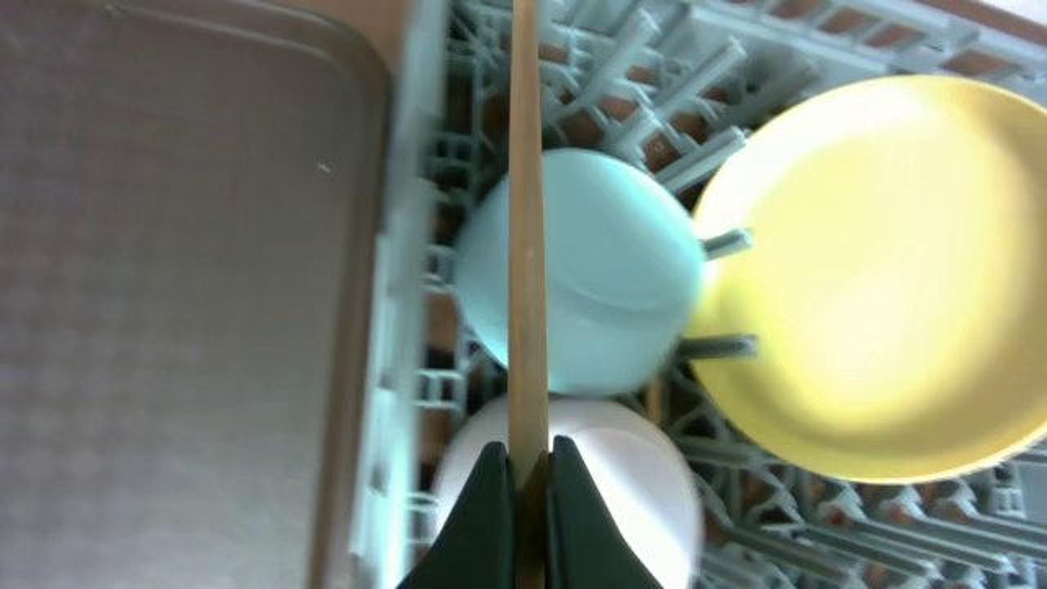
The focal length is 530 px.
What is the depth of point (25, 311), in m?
0.24
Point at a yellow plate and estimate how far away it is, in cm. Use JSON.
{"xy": [885, 185], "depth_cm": 25.3}
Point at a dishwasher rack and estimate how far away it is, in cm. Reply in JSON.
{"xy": [671, 72], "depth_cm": 34.4}
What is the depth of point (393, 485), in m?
0.18
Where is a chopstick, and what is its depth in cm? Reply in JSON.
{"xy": [529, 357], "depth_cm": 10.6}
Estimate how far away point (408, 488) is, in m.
0.19
